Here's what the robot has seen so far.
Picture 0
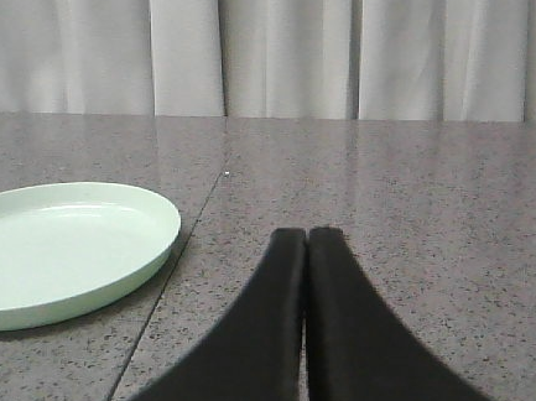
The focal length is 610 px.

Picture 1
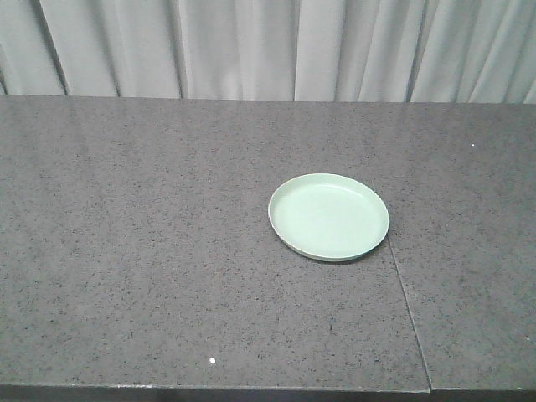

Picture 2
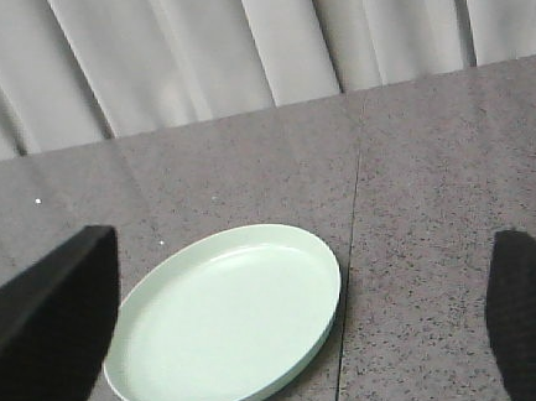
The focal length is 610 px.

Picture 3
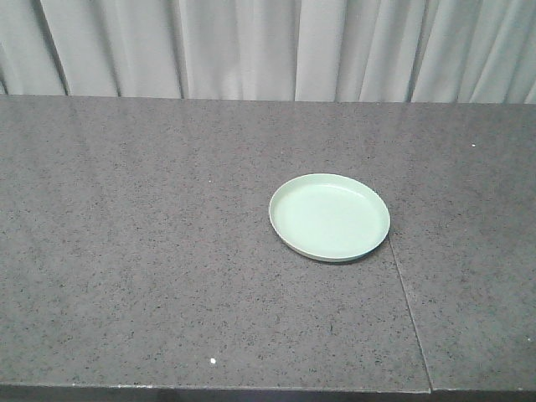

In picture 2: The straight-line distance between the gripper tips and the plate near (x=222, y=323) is 38.0 centimeters.
